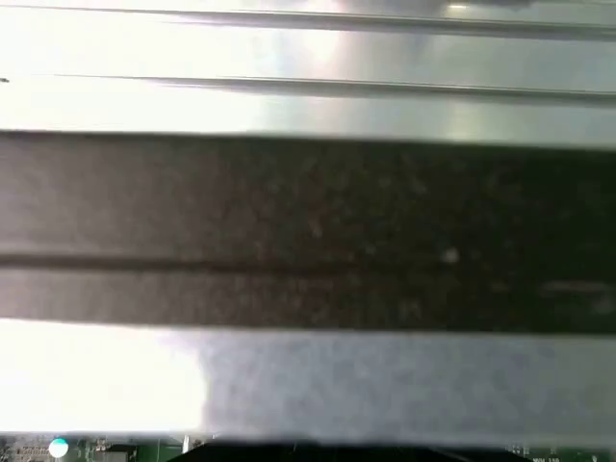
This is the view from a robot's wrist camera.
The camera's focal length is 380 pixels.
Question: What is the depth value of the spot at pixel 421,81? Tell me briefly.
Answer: Roughly 20.0 centimeters.

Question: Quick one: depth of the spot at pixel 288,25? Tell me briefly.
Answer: Depth: 21.3 centimeters.

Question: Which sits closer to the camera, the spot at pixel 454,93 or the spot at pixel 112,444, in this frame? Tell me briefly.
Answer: the spot at pixel 112,444

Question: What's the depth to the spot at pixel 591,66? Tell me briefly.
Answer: Roughly 21.0 centimeters.

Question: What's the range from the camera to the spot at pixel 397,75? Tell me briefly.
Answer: Somewhere near 20.2 centimeters.

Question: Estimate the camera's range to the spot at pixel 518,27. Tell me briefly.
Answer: Maybe 21.2 centimeters.

